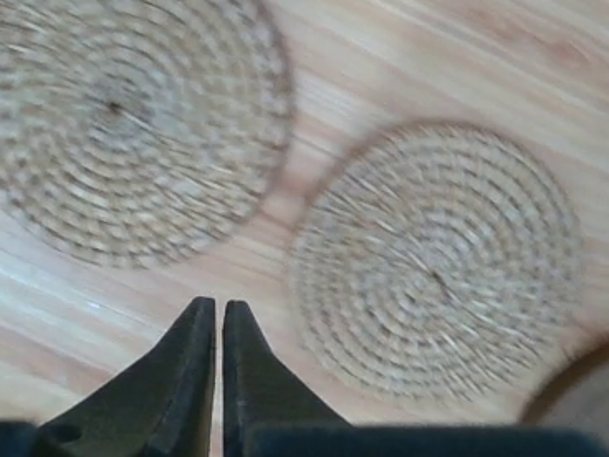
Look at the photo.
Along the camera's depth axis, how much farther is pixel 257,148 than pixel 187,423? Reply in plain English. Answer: Just about 13.2 centimetres.
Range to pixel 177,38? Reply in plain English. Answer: Approximately 19.9 centimetres.
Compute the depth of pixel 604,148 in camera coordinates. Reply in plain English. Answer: The depth is 22.0 centimetres.
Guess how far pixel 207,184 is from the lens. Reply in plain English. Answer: Pixel 207,184 sits about 21.2 centimetres away.
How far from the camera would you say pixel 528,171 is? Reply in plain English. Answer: The camera is 21.7 centimetres from pixel 528,171.
